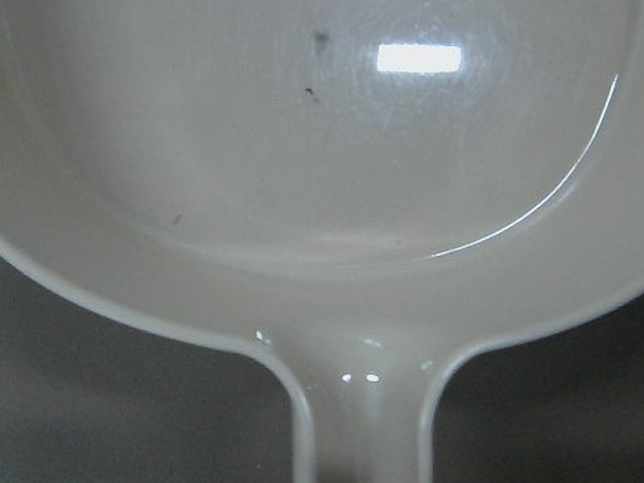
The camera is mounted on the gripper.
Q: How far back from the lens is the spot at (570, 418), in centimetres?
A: Around 23.6 centimetres.
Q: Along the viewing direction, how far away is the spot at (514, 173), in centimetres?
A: Approximately 19.3 centimetres.
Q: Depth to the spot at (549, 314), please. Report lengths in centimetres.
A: Looks like 15.1 centimetres.
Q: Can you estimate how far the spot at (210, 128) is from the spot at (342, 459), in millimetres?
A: Looks like 107 millimetres.
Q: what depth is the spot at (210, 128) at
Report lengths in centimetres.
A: Depth: 19.1 centimetres.
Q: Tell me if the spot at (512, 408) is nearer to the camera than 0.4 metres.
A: Yes.
